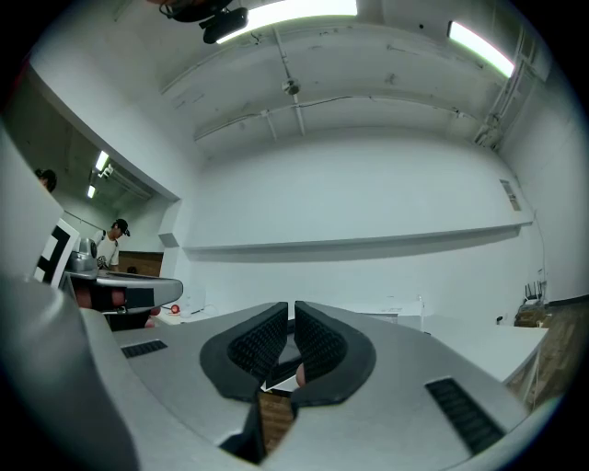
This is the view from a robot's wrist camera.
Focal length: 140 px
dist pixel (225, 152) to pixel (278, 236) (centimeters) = 188
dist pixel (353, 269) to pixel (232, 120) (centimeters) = 235
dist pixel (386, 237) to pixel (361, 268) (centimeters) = 34
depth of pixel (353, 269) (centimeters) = 113
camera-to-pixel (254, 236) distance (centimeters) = 130
